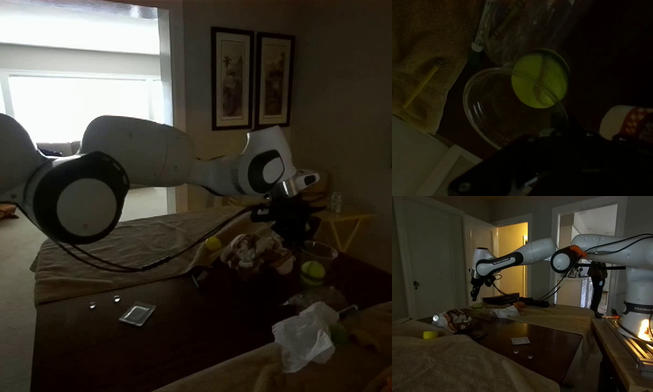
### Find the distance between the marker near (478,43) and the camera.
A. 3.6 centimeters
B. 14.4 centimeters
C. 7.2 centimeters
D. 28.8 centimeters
D. 28.8 centimeters

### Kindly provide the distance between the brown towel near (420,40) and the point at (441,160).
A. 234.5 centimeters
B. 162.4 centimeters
B. 162.4 centimeters

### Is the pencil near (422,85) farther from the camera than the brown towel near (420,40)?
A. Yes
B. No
A. Yes

